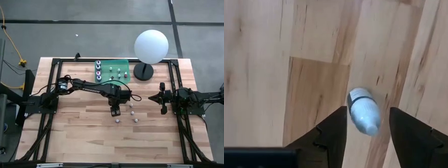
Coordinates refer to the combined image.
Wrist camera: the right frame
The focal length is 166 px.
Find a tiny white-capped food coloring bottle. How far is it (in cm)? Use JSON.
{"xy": [362, 110], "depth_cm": 9.5}
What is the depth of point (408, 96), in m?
0.13
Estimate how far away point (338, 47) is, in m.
0.12
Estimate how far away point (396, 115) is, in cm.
9.2
